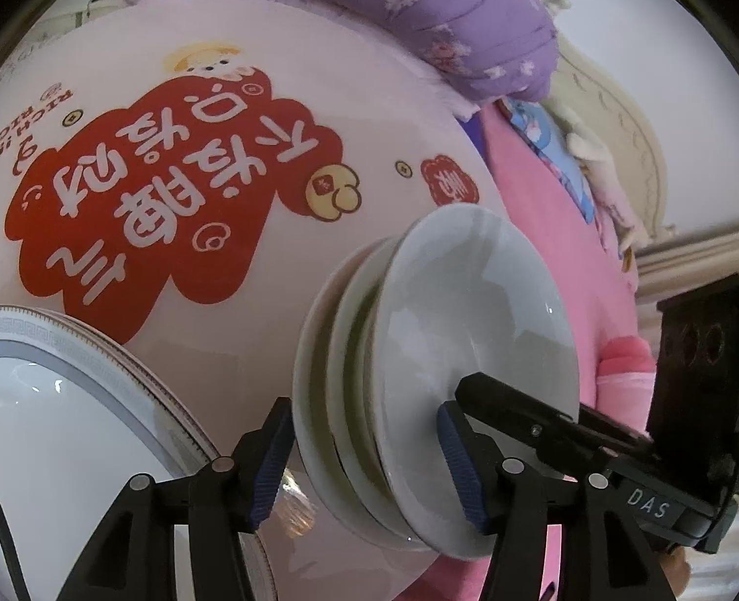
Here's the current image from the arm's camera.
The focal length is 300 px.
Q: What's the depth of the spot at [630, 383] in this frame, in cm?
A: 73.8 centimeters
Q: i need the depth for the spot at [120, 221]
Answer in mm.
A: 152 millimeters
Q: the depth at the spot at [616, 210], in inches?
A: 48.0 inches
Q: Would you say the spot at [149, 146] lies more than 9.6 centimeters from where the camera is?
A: yes
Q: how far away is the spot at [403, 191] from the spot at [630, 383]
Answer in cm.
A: 100.9 centimeters
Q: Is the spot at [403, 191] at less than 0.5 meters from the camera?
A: yes
